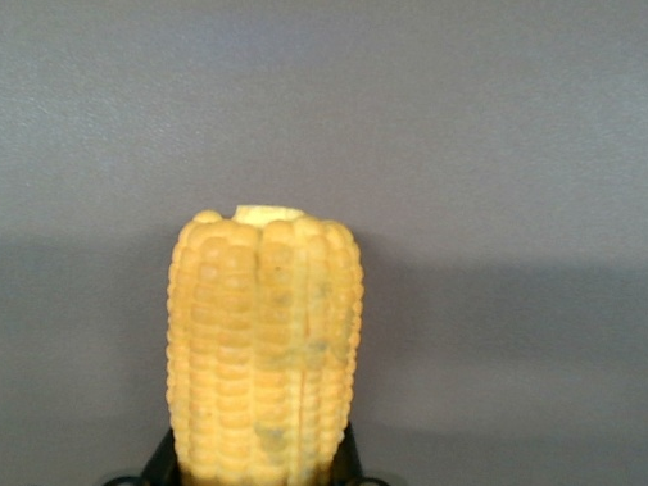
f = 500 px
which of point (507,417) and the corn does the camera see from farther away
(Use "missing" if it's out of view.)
I think point (507,417).

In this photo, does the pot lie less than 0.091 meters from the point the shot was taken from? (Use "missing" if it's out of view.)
missing

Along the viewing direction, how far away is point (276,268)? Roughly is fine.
It's 0.11 meters away.

